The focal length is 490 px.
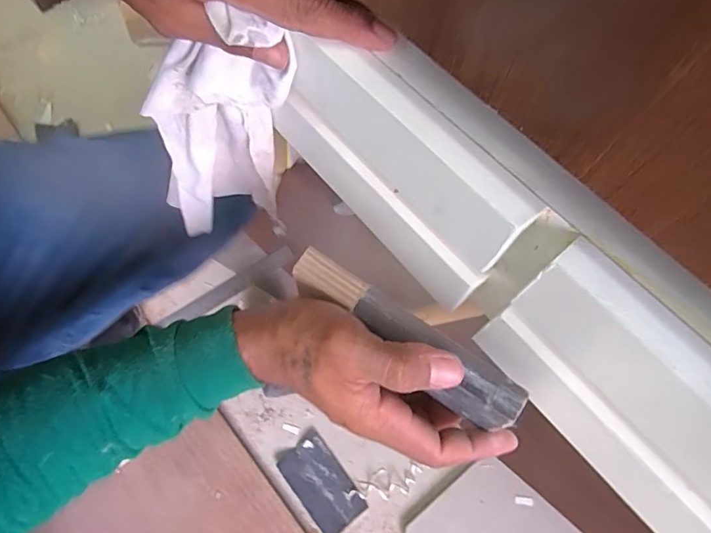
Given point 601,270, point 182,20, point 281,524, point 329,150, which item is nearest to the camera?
point 601,270

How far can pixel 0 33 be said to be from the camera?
3.083ft

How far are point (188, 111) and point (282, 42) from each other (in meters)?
0.107

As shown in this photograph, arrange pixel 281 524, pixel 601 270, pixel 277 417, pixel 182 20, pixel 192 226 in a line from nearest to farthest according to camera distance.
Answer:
pixel 601 270
pixel 182 20
pixel 192 226
pixel 281 524
pixel 277 417

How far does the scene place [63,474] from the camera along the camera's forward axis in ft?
0.948

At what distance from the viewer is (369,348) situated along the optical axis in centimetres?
25.9

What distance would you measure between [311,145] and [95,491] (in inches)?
20.75

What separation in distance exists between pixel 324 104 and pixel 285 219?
19.98 inches

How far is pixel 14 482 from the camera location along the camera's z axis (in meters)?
0.276

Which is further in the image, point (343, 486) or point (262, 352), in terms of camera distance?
point (343, 486)

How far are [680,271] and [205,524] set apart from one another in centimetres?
59.7

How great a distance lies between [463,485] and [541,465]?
3.92 inches

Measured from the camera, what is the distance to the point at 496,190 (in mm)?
238

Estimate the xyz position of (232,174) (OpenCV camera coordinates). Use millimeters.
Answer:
(-117, -88, 452)

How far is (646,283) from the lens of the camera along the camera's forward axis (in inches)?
8.82

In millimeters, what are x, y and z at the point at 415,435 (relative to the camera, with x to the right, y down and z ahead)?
(33, 96, 288)

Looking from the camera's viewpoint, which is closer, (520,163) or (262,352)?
(520,163)

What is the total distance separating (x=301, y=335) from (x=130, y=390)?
0.118 m

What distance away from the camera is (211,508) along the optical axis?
2.006 feet

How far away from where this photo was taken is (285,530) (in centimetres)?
61.6

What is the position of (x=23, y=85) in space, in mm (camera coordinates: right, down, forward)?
(-709, -387, 963)

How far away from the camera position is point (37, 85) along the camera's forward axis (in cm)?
97.0

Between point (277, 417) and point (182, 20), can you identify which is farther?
point (277, 417)
